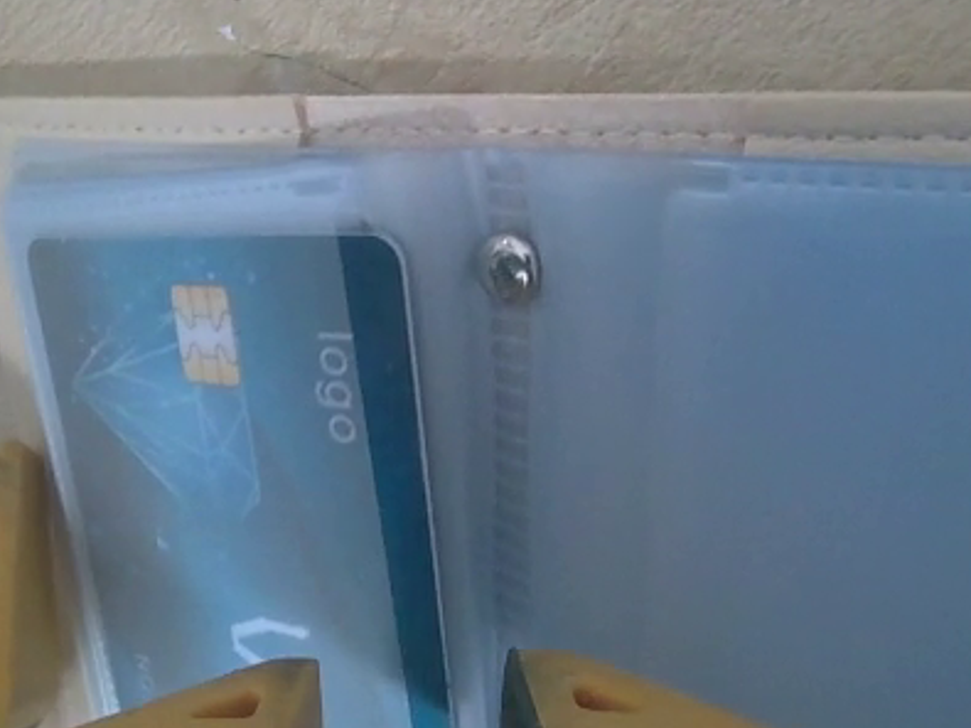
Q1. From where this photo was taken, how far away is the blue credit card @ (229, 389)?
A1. Around 0.106 meters.

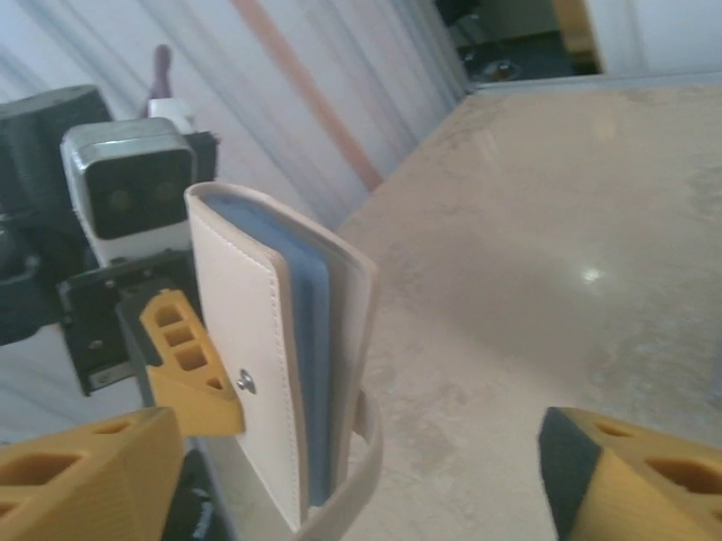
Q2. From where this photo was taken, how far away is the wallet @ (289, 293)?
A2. Around 0.110 meters.

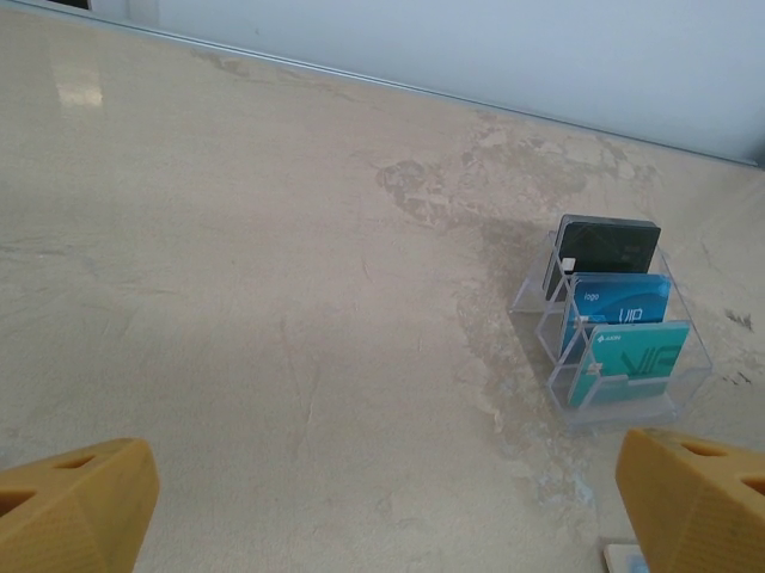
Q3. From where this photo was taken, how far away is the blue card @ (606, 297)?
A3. Around 0.302 meters.

